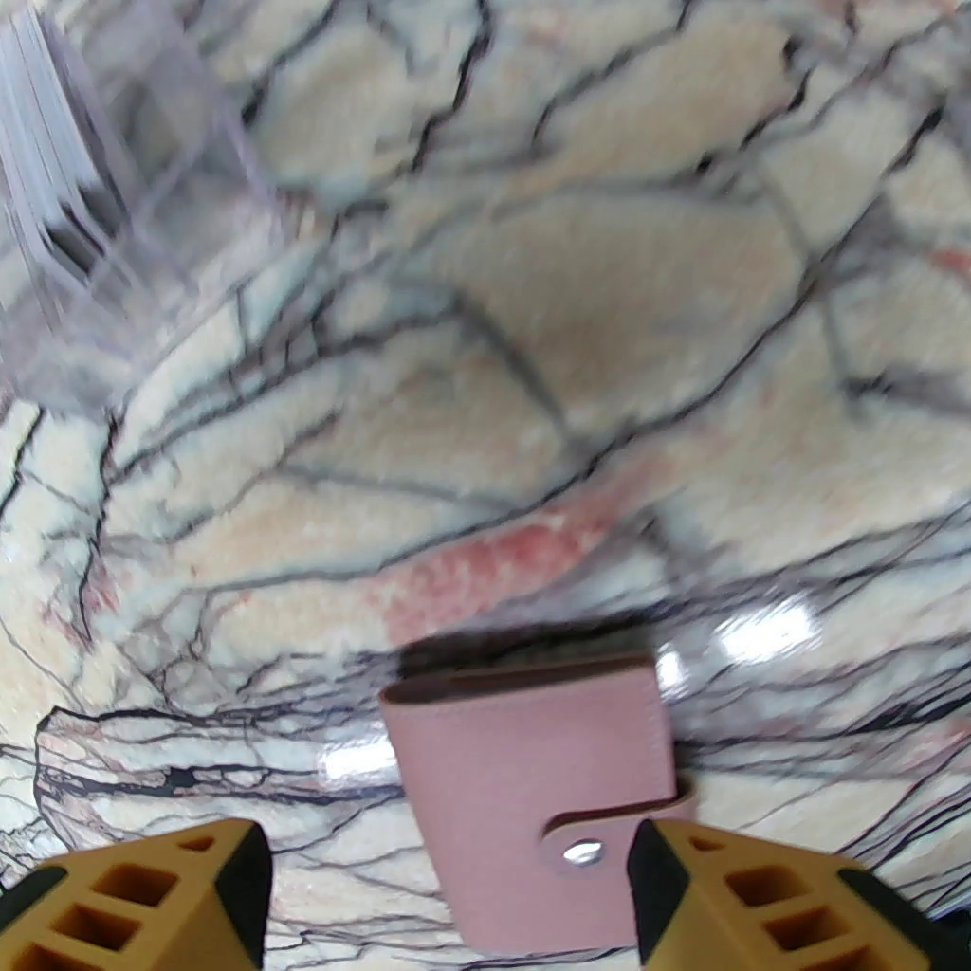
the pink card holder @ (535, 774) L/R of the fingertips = right
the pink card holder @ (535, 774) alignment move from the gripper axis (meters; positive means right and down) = [0.019, 0.053]
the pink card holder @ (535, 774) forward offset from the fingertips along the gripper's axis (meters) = 0.047
